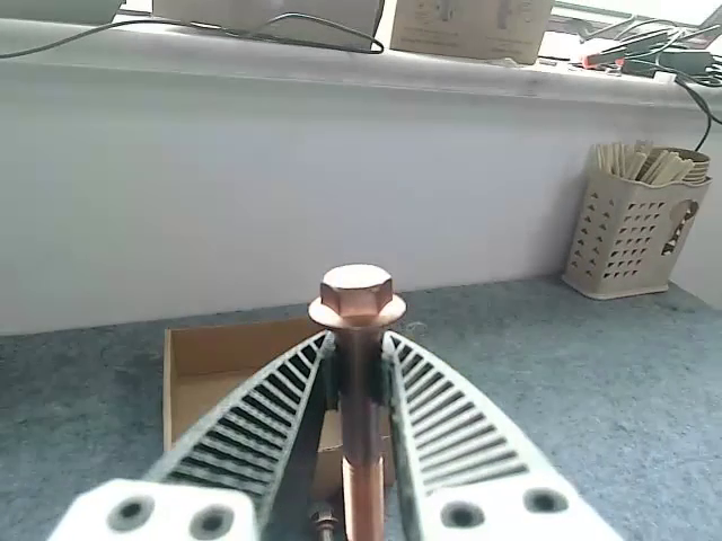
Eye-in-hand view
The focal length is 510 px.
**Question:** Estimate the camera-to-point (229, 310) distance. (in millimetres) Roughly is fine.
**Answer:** 539

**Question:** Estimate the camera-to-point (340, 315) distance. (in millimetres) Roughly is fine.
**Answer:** 114

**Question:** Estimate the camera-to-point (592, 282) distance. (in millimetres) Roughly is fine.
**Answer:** 652

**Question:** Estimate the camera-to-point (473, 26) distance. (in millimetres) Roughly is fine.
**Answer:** 531

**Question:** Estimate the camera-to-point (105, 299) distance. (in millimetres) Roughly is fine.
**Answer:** 483

